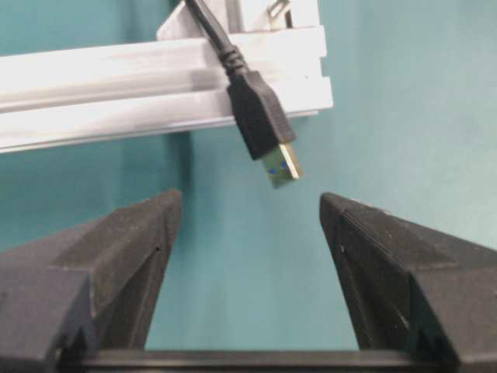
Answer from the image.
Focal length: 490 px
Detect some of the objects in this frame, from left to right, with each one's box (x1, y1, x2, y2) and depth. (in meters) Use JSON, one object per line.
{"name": "white metal rail", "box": [0, 0, 332, 152], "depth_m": 0.172}
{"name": "black USB cable", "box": [185, 0, 301, 187], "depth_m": 0.154}

